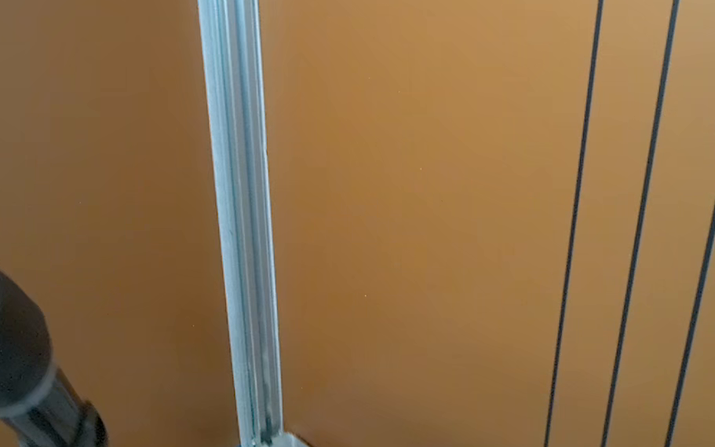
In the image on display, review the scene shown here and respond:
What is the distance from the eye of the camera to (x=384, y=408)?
51.8 cm

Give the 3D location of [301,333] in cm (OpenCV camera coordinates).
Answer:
(-6.5, 11.5, 58.4)

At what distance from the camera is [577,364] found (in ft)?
1.23

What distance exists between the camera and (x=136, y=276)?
50.7cm

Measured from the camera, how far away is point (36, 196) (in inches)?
16.86

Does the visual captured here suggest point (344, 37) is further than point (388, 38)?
Yes

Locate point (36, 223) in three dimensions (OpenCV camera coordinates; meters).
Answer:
(-0.277, 0.000, 0.431)

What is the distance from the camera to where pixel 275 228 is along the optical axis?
1.895 ft

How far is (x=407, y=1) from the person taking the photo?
16.08 inches

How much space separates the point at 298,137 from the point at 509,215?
8.92 inches

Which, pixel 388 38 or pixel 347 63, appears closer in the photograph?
pixel 388 38

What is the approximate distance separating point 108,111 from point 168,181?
0.276ft

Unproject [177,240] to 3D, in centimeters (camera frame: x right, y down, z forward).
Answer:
(-18.9, 1.7, 53.6)

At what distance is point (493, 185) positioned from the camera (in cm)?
39.2

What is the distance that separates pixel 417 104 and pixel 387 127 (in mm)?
34

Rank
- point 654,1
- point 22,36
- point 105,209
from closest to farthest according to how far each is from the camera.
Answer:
point 654,1, point 22,36, point 105,209

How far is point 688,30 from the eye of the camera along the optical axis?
0.30 m

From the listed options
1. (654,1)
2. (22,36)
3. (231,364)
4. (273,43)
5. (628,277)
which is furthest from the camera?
(231,364)

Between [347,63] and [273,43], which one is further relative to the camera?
[273,43]

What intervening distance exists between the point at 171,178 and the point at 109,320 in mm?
144

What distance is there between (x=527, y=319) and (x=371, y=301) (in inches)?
5.98

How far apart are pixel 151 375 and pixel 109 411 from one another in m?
0.05

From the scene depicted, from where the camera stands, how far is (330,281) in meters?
0.53
